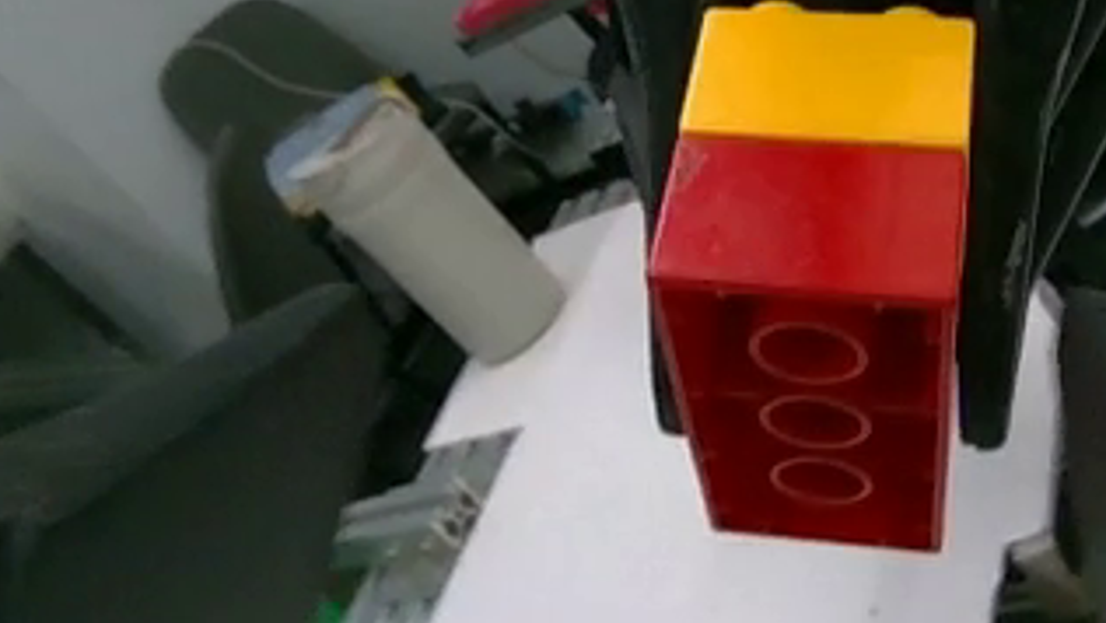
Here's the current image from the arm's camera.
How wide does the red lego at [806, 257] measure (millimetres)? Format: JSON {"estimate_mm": 30}
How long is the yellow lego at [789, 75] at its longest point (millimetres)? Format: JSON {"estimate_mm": 31}
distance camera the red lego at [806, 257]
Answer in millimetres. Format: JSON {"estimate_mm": 138}
